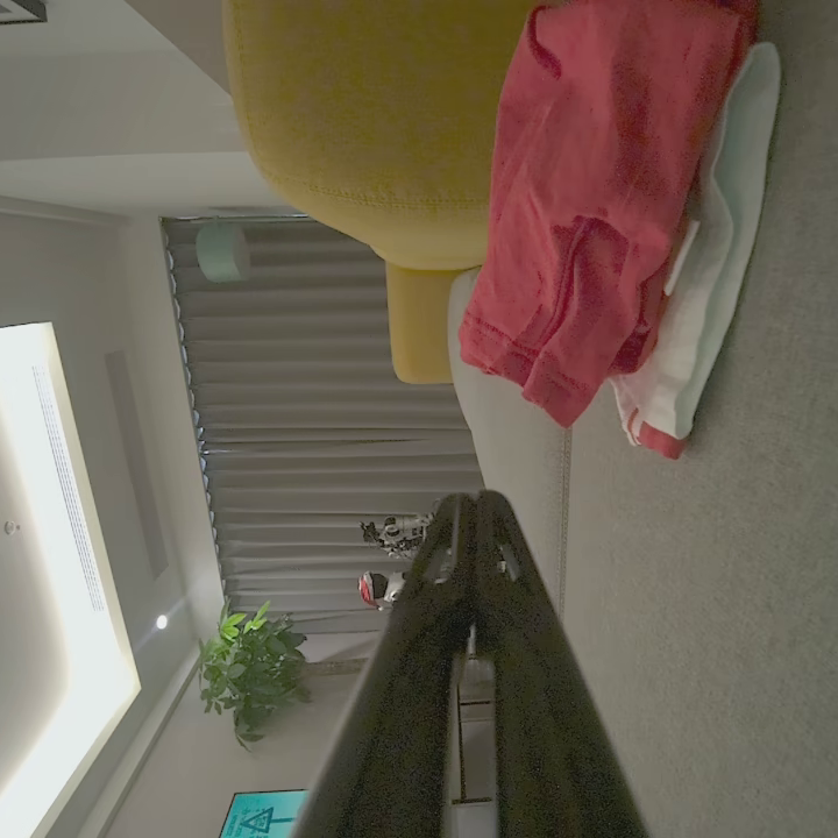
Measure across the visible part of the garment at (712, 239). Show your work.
Physical size ≈ 13.8 cm
Edges: (636, 443), (779, 64)
Size in pixels = √((779 - 636)² + (443 - 64)²) = 405 px
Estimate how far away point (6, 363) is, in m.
2.643
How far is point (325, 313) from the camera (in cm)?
379.4
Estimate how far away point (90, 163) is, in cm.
179.3
